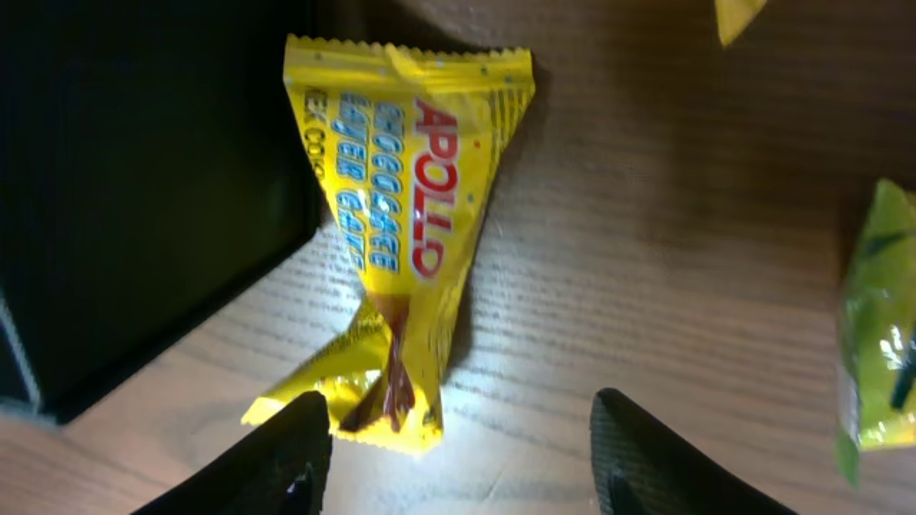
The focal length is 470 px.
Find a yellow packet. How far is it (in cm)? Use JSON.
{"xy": [408, 113], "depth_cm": 9.2}
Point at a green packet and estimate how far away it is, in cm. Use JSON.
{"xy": [885, 412], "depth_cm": 8.8}
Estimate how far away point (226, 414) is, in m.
0.18
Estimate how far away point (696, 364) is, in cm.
12.6
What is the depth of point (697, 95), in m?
0.10
